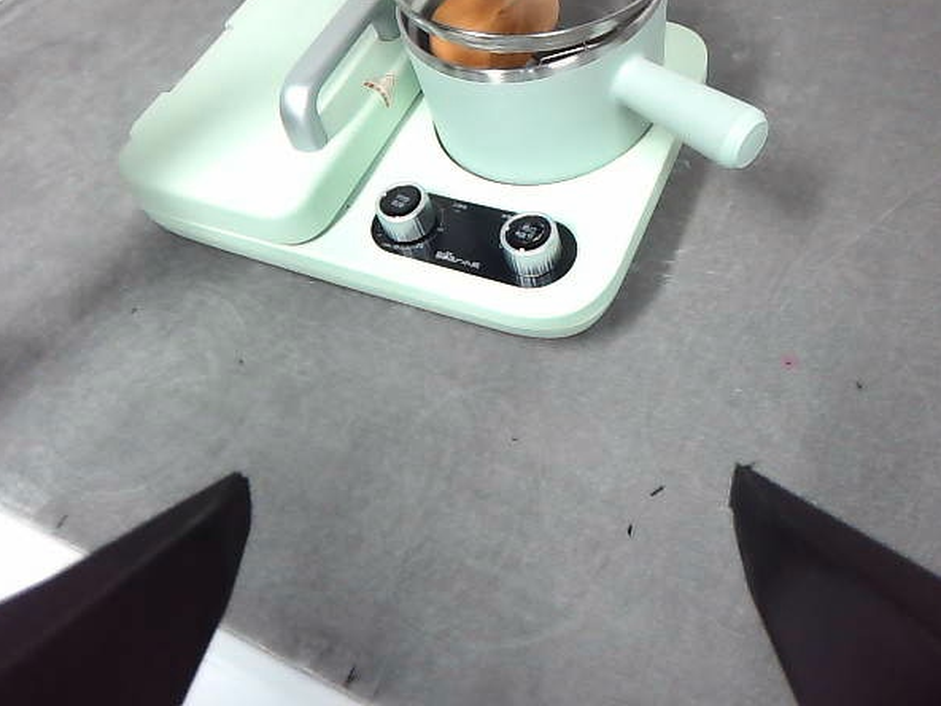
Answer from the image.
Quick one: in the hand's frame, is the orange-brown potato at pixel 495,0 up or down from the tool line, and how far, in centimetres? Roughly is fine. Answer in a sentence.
Shift 9 cm up.

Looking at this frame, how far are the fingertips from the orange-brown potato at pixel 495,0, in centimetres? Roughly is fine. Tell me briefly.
36 cm from the fingertips.

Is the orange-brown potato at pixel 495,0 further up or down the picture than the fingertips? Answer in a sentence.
In the picture, the orange-brown potato at pixel 495,0 appears further up.

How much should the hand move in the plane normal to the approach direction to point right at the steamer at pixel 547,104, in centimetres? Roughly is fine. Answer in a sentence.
It's 3 cm right and 4 cm up.

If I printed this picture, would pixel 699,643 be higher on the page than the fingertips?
No.

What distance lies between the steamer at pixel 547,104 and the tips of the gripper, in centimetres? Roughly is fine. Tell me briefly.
31 cm from the fingertips.

